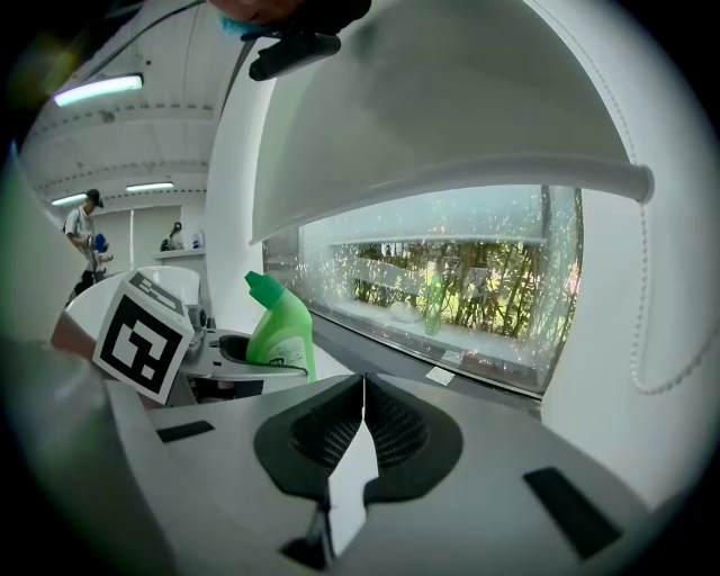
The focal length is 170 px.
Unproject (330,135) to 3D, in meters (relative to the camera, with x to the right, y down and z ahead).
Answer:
(-0.041, -0.205, 0.181)

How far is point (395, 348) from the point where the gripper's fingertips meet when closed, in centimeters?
29.1

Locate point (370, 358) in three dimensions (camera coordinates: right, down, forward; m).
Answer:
(0.020, 0.148, 0.341)

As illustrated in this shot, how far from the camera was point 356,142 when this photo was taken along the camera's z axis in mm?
152

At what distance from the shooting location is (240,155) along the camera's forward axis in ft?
1.54

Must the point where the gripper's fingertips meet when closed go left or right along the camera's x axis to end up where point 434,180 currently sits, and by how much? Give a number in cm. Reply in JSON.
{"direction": "right", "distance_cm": 6.0}

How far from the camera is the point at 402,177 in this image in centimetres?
12.2

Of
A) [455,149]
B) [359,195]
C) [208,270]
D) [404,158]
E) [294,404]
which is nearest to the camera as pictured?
[294,404]

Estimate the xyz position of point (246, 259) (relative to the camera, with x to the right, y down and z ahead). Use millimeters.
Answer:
(-443, -111, 584)

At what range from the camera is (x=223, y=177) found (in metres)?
0.46

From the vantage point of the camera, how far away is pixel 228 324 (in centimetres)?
58.0

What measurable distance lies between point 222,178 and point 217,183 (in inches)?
1.07

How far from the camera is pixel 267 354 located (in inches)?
6.39

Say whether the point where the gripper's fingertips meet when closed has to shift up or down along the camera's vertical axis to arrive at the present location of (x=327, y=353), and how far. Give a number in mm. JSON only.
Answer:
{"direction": "down", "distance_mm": 124}

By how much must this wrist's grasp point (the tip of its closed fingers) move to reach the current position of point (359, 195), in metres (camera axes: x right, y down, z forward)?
(0.005, -0.145, 0.050)

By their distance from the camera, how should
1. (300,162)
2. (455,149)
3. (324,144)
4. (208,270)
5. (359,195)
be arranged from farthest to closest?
(208,270)
(300,162)
(324,144)
(359,195)
(455,149)

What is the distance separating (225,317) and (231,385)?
2.070 ft

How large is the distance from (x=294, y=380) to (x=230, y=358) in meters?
0.07

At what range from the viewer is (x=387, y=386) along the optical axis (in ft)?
0.28

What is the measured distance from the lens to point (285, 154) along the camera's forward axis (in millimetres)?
292

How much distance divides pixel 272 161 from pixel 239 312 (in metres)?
0.56

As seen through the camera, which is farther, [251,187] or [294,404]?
[251,187]

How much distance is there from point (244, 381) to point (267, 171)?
0.53 metres

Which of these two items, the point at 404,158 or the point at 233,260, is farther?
the point at 233,260

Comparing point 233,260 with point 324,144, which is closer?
point 324,144

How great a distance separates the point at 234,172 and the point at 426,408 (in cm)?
81.1

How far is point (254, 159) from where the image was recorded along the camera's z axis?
1.659ft
